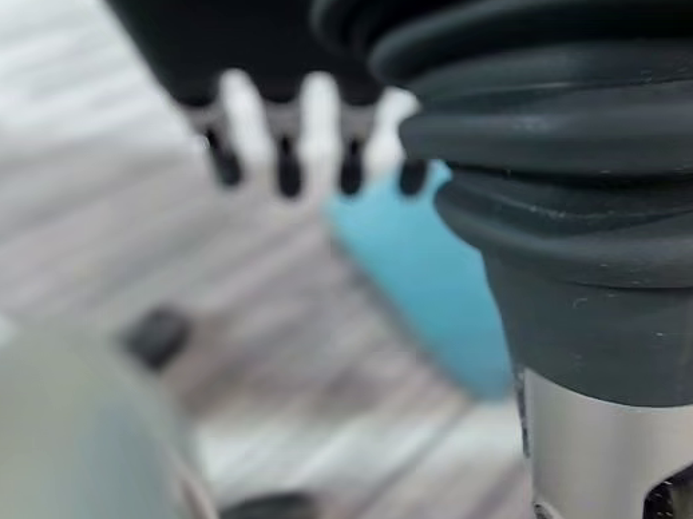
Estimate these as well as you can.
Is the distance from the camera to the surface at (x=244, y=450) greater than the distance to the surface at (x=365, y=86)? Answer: yes
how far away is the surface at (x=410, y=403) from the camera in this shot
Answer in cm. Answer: 58.4 cm
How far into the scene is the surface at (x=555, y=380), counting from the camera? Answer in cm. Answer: 9.4 cm
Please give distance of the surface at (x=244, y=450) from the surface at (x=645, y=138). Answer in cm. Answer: 54.4 cm
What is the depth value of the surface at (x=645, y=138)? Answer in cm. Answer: 6.0 cm
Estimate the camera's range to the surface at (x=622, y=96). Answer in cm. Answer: 6.2 cm
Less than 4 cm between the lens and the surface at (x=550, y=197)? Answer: no
